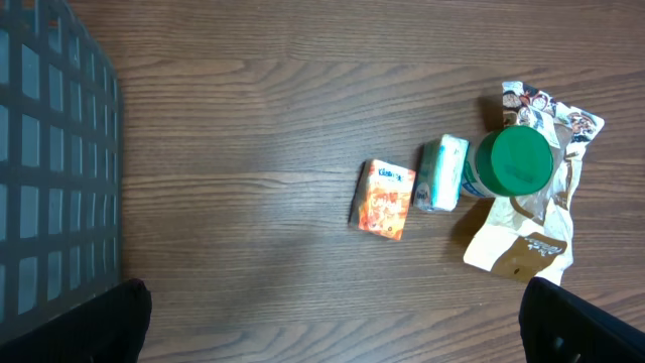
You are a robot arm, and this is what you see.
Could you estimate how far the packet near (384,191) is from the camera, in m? around 0.336 m
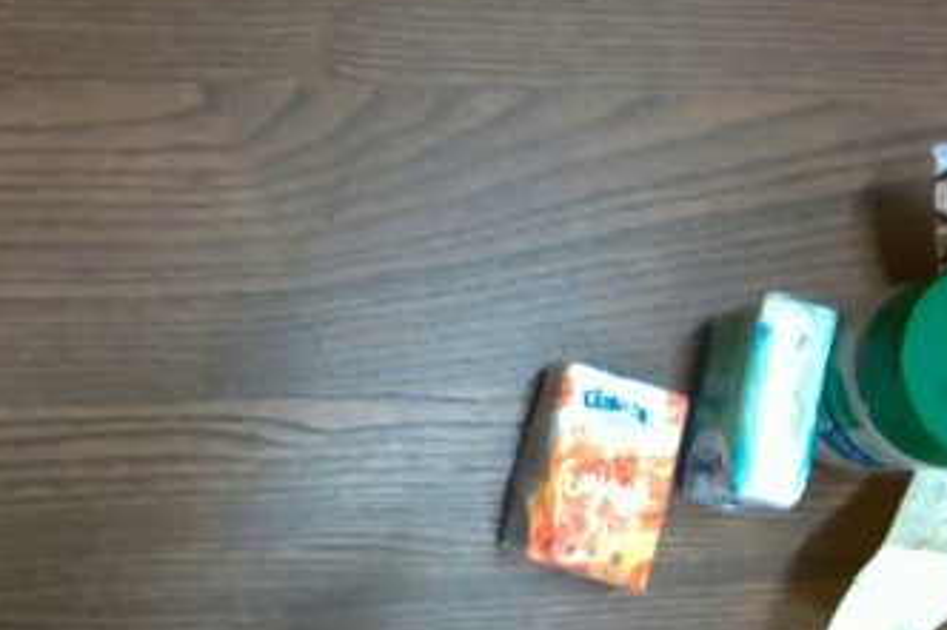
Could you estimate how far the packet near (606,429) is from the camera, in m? around 0.337 m
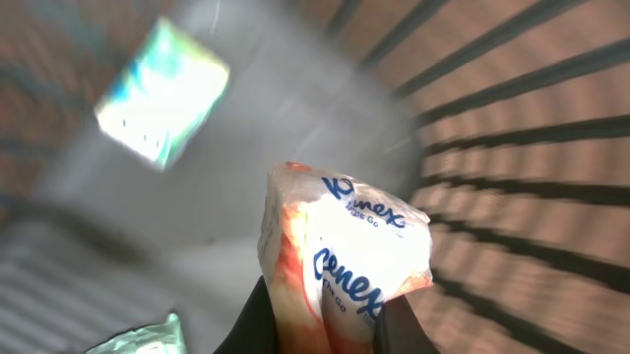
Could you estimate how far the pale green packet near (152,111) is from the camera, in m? around 0.218 m
